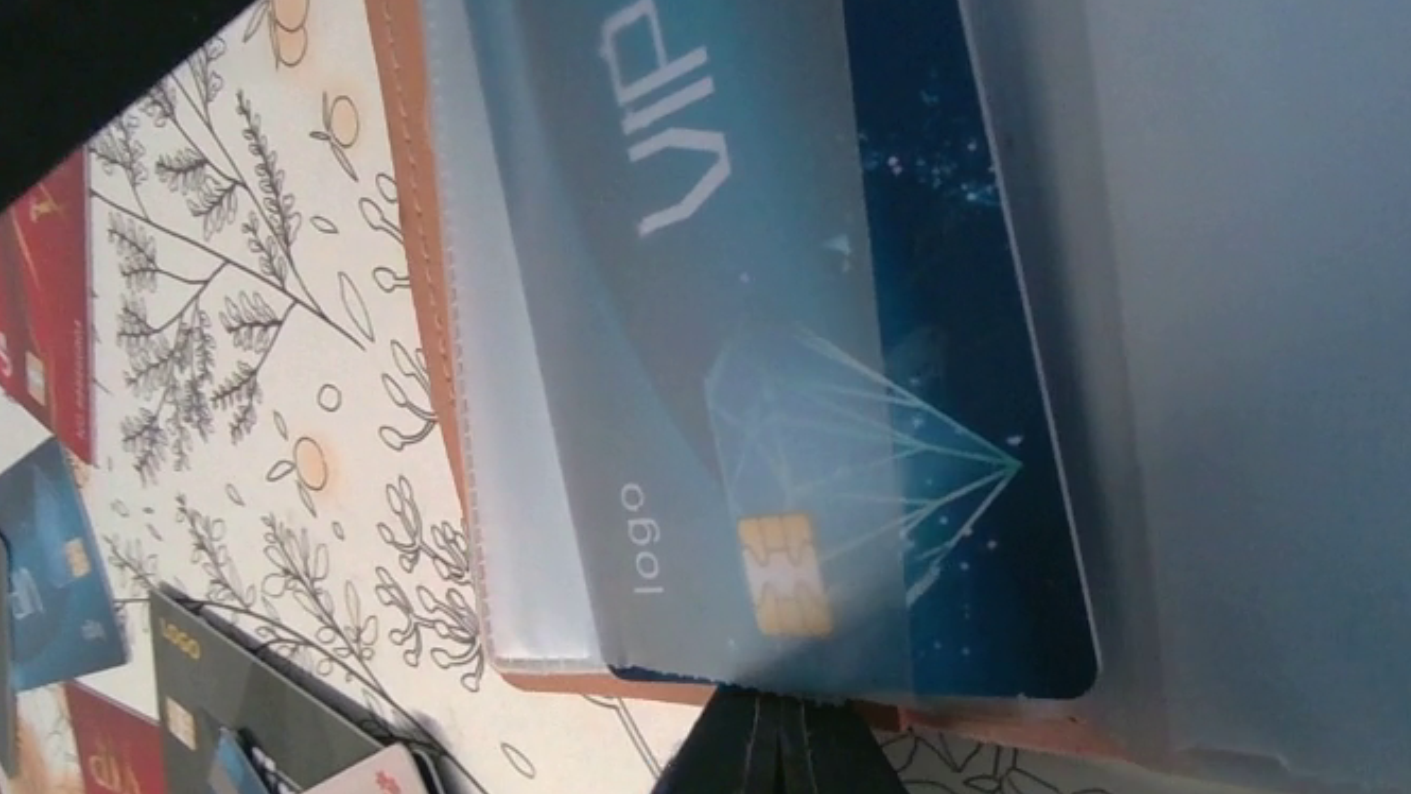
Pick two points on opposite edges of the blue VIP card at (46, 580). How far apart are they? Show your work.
Actual span: about 5.3 cm
Edge pixels: (14, 464), (72, 675)
Span in pixels = sqrt((72 - 14)^2 + (675 - 464)^2) = 219 px
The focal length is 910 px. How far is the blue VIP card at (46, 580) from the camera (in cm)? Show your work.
Distance from the camera = focal length * actual span / span in pixels = 910 * 5.3 / 219 = 22.0 cm
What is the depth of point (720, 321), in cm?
8.4
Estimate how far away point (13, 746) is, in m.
0.26
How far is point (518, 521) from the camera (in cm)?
10.5
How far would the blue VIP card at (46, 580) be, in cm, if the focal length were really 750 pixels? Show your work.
Distance from the camera = focal length * actual span / span in pixels = 750 * 5.3 / 219 = 18.2 cm
